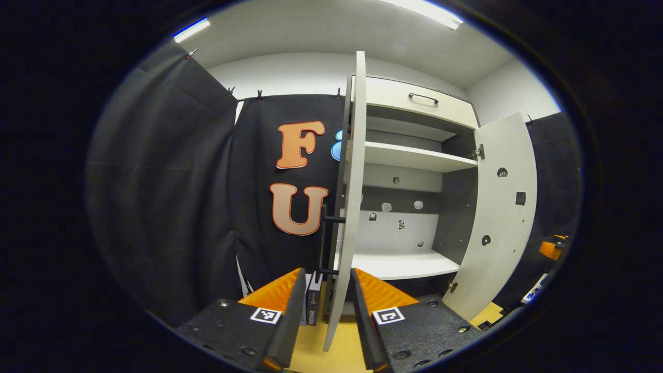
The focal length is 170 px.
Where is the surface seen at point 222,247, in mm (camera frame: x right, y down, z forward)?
(-632, 390, 771)

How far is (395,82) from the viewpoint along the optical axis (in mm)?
451

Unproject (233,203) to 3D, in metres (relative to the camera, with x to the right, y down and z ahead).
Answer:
(-0.575, 0.100, 0.865)

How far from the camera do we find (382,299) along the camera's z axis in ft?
0.260

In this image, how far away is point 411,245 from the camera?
70.8cm

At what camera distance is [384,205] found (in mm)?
711

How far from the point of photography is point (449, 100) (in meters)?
0.431

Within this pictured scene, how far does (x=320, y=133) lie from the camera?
90.5 cm

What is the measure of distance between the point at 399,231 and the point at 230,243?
0.949 meters

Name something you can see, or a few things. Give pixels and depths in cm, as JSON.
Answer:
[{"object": "white shoe cabinet", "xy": [414, 156], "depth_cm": 48.0}, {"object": "closed drawer", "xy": [422, 101], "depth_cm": 43.8}]

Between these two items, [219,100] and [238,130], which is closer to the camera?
[219,100]

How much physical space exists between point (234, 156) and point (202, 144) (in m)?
0.269

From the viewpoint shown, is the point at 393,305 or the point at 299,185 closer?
the point at 393,305

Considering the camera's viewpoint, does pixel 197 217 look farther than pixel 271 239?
No

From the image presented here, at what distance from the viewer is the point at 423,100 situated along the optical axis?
0.438 metres

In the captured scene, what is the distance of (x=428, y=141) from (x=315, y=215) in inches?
29.30

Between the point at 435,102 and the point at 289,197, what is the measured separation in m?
0.866

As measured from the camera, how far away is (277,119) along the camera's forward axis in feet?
3.030
